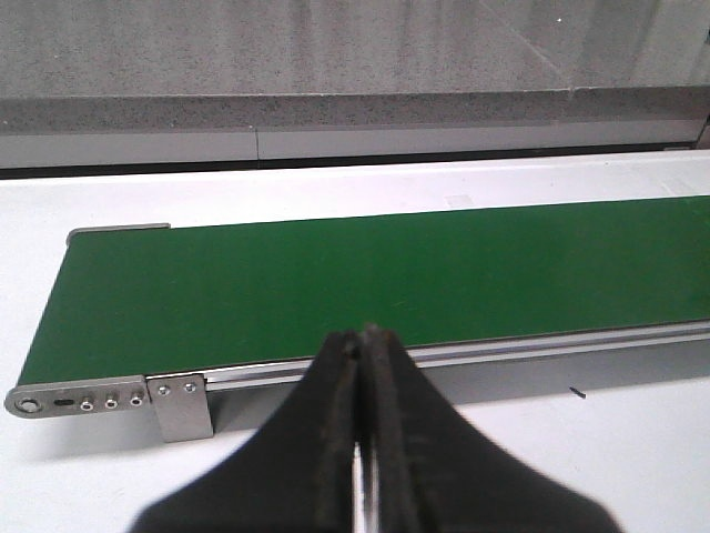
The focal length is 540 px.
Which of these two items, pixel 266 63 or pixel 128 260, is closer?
pixel 128 260

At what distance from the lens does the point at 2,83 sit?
1.916 ft

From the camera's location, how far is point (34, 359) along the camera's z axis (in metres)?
0.347

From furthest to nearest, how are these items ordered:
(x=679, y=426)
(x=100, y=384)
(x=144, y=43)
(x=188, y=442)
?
(x=144, y=43) > (x=679, y=426) > (x=188, y=442) > (x=100, y=384)

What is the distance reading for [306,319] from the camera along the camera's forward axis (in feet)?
1.257

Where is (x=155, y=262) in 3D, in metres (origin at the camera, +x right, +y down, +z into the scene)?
(-0.154, 0.016, 0.421)

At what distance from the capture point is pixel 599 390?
43.7 centimetres

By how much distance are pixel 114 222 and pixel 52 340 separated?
228mm

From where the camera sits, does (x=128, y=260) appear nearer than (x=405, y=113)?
Yes

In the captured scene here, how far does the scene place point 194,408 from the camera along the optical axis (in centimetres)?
36.3

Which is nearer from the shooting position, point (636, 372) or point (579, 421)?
point (579, 421)

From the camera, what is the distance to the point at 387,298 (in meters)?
0.404

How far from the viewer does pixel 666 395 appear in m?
0.433

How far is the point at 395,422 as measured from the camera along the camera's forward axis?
80 mm

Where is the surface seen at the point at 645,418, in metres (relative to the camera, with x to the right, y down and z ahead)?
(0.220, 0.134, 0.418)

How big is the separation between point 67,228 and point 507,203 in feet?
1.553

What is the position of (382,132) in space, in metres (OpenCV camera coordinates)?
(0.032, -0.131, 0.656)

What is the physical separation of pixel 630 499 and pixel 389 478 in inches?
14.62

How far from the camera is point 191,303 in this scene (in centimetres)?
38.9

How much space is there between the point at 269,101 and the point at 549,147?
1.197 feet

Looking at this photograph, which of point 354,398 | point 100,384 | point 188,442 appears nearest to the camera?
point 354,398

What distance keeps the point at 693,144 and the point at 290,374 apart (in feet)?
2.182

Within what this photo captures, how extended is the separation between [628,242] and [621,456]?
6.88 inches
